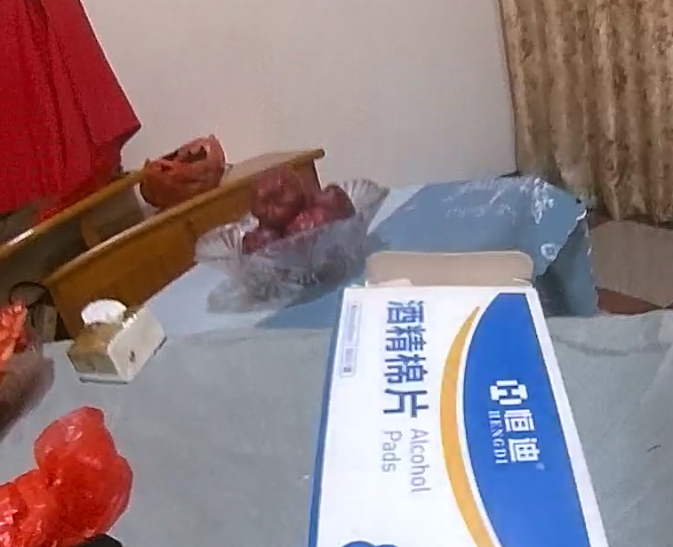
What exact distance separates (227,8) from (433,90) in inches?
37.05

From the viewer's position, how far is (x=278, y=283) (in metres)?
0.677

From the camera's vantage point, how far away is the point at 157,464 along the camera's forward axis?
43.1cm

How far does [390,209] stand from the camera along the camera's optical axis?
3.119 ft

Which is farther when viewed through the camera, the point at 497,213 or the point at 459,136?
the point at 459,136

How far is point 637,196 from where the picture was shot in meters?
2.018

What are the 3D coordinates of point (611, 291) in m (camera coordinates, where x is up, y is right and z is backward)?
(-0.026, 0.830, -1.529)

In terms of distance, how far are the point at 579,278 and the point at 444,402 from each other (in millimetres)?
954

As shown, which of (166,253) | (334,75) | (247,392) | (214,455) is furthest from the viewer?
(334,75)

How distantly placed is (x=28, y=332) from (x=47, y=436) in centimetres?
65.4

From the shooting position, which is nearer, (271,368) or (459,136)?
(271,368)

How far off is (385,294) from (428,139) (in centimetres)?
220.8

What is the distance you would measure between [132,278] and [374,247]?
81.1 centimetres

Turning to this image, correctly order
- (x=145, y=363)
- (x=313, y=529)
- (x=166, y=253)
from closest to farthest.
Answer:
(x=313, y=529) < (x=145, y=363) < (x=166, y=253)

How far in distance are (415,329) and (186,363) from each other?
1.637 ft

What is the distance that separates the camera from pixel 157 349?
0.665 meters

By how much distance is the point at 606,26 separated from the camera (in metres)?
1.855

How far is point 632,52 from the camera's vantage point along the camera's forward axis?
181.2 cm

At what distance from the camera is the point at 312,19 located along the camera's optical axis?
6.158ft

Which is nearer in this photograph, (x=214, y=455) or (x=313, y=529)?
(x=313, y=529)

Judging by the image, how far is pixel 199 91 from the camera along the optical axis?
172.1 centimetres

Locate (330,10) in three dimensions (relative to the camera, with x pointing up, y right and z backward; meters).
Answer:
(1.002, -0.077, -1.906)

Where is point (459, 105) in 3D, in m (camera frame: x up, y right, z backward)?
(0.755, 0.491, -2.293)
